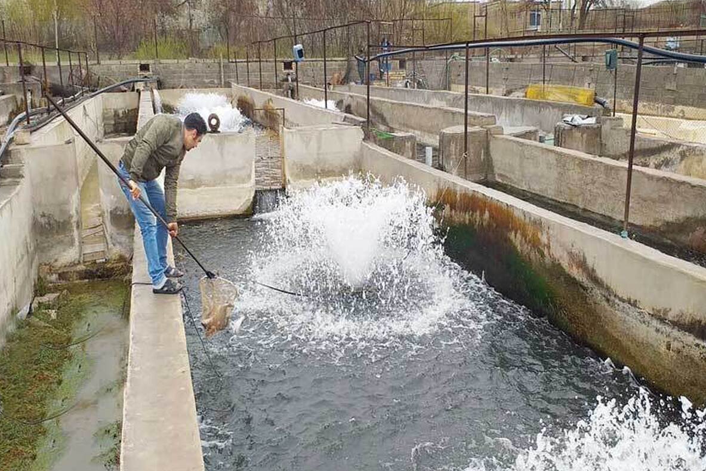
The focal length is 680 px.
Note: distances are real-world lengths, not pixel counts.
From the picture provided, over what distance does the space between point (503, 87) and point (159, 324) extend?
24.8 meters

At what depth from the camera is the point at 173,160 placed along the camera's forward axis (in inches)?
232

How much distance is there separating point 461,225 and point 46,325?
5.43 metres

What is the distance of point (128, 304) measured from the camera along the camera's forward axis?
8001 millimetres

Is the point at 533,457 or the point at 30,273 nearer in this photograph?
the point at 533,457

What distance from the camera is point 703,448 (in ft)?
17.5

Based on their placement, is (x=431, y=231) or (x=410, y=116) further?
(x=410, y=116)

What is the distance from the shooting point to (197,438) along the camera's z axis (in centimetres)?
387

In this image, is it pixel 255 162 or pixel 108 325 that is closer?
pixel 108 325

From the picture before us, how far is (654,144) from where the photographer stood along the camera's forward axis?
11.9m

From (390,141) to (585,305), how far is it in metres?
6.81

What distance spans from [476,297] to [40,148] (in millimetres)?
5790

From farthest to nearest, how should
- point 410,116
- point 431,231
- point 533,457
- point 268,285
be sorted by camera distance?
point 410,116 → point 431,231 → point 268,285 → point 533,457

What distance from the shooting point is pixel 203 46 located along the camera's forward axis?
41.4m

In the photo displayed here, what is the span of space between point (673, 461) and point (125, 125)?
23.4 m

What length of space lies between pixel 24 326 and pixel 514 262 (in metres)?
5.62

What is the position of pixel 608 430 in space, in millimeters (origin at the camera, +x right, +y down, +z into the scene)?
(2118, 1613, 5619)

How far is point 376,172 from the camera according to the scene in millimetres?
12094

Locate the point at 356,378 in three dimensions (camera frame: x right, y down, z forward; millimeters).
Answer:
(34, 1355, 6410)

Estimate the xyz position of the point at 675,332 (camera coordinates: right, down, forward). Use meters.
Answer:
(2.84, 0.86, 5.98)

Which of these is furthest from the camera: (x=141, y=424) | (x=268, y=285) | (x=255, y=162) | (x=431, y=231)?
(x=255, y=162)

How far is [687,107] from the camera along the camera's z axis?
65.5ft

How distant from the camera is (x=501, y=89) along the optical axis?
28.0m
